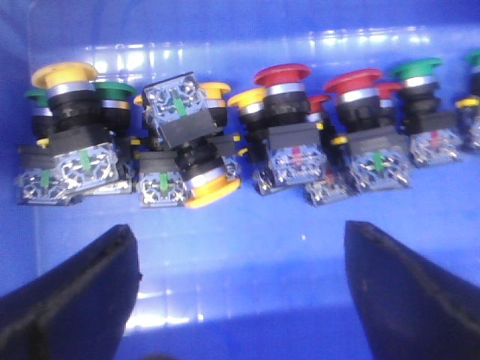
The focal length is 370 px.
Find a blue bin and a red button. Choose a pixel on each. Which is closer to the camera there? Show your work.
Blue bin: pixel (244, 281), depth ≈ 28.0 cm
Red button: pixel (287, 73), depth ≈ 23.3 cm
Compare the depths: 23.3 < 28.0
Answer: red button
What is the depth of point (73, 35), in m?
0.281
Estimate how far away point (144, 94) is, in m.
0.221
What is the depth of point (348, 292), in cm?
28.4
